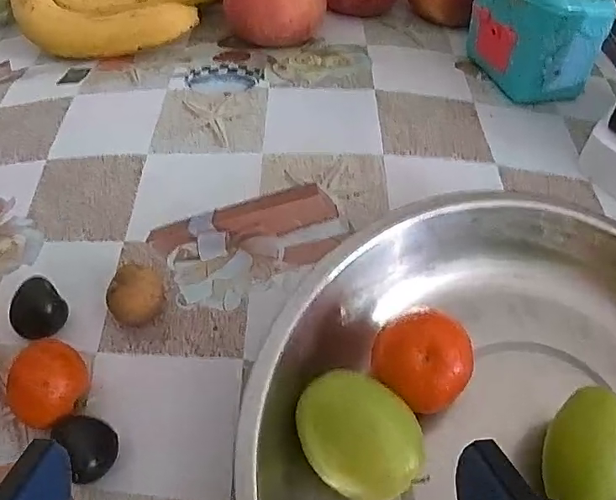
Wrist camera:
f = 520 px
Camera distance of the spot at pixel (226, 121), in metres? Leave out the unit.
0.30
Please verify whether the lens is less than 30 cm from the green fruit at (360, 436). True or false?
True.
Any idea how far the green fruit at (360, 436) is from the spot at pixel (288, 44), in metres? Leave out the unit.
0.28
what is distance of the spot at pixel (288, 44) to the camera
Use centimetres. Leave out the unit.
34
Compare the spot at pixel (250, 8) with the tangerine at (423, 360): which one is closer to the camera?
tangerine at (423, 360)
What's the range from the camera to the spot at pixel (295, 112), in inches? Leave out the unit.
12
